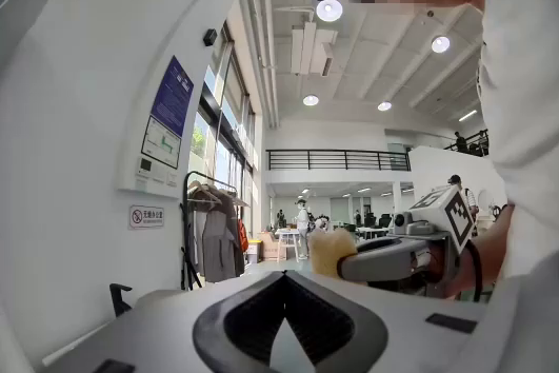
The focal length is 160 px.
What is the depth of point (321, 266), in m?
0.162
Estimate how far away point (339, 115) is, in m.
5.639
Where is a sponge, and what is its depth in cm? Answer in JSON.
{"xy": [330, 249], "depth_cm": 15.8}
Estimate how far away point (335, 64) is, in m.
3.865
